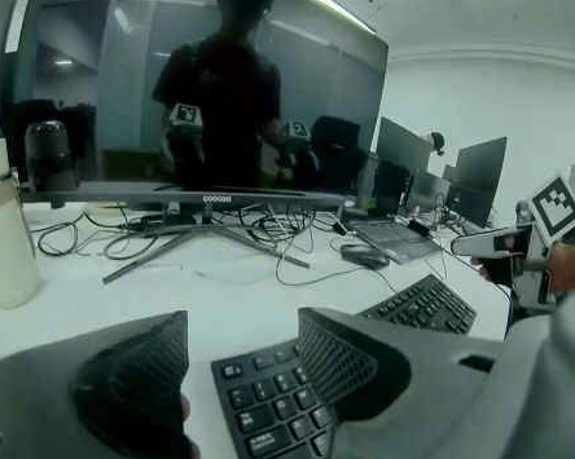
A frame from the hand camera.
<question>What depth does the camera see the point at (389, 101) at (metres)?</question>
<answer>2.922 m</answer>
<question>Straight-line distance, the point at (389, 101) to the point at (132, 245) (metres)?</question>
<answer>4.029 m</answer>
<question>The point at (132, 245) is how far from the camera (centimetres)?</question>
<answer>27.6 cm</answer>
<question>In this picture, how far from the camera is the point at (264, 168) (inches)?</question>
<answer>11.7 in</answer>
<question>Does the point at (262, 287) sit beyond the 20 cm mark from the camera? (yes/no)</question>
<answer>yes</answer>
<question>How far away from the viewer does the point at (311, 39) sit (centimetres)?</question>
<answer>22.7 cm</answer>
